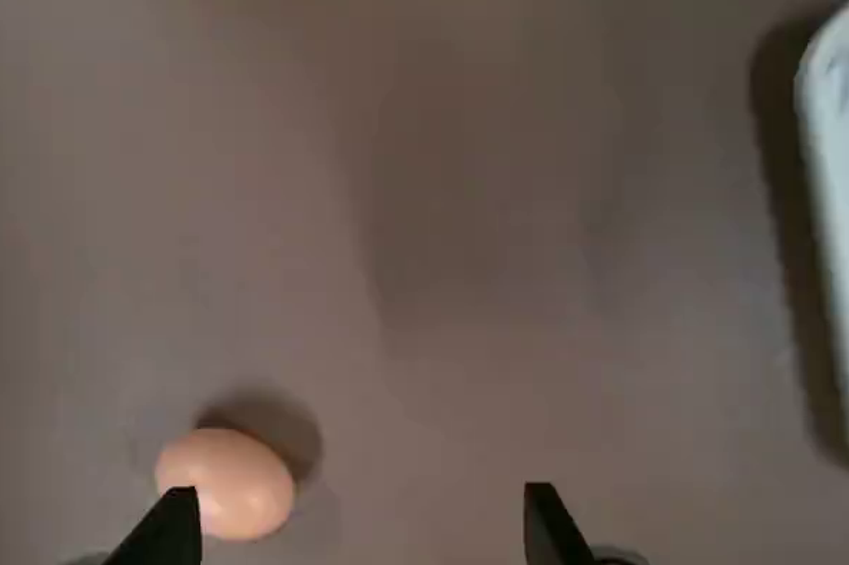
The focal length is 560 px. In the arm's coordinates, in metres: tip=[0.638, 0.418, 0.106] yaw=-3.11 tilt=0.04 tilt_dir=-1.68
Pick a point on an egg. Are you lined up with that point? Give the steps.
Egg: pixel (226, 481)
Spot straight below the gripper: (377, 399)
Error right in the image ≈ -0.060 m
Error up in the image ≈ -0.025 m
Image right, in the arm's axes = (cos(yaw), sin(yaw)) = (cos(-3.11), sin(-3.11)) = (-1.000, -0.032)
Image up, in the arm's axes = (-sin(yaw), cos(yaw)) = (0.032, -1.000)
Move = error right × image right + error up × image up = -0.060 × (-1.000, -0.032) + (-0.025) × (0.032, -1.000) = (0.059, 0.027) m
Target = tip + move = (0.638, 0.418) + (0.059, 0.027) = (0.697, 0.445) m
Distance to move = √(0.059² + 0.027²) = 0.065 m
Lined up (within 0.02 m)? 0.065 ≥ 0.02, so no
